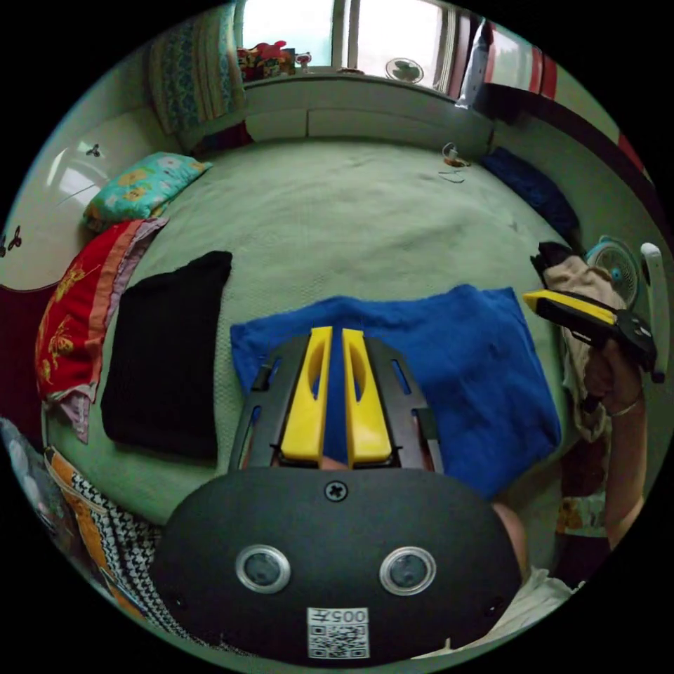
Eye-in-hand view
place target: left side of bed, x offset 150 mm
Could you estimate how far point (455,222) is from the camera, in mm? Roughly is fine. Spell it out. four hundred ninety millimetres
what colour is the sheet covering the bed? The bed sheet is pale green.
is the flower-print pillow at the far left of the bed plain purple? No, it's turquoise with flowers.
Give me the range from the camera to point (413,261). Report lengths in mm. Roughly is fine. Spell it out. four hundred four millimetres
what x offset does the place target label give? The label gives an x offset of 150 mm.
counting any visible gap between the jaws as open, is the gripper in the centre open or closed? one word Open
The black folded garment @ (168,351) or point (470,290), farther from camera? point (470,290)
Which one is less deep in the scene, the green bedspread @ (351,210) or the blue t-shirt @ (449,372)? the blue t-shirt
